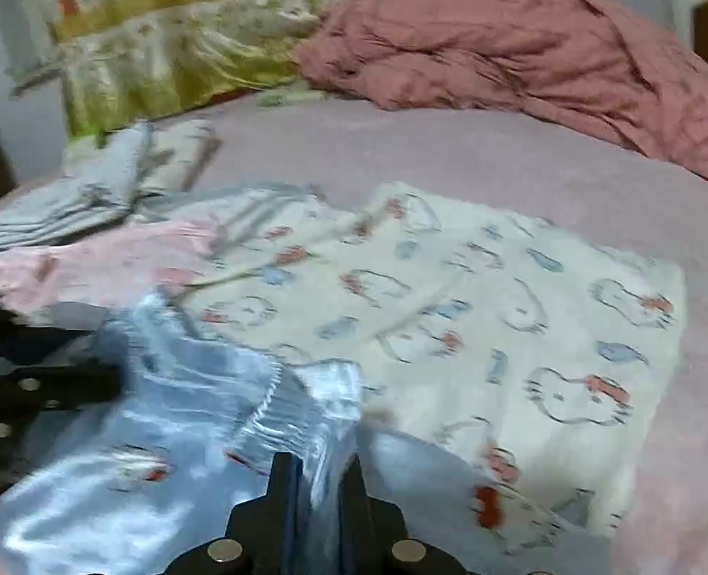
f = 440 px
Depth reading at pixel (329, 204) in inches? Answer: 15.9
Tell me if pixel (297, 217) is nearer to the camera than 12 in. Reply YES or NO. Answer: NO
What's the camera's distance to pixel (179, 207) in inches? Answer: 17.4
